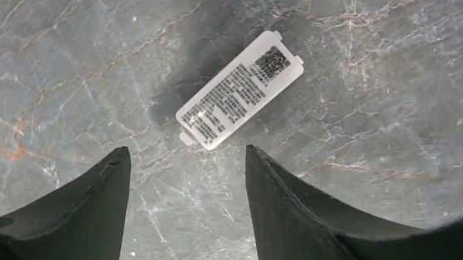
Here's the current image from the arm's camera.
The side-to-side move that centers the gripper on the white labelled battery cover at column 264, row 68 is 3 centimeters right.
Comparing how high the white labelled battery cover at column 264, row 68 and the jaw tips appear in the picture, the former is higher.
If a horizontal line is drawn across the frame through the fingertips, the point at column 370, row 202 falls below it.
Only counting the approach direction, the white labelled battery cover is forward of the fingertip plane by 3 centimeters.
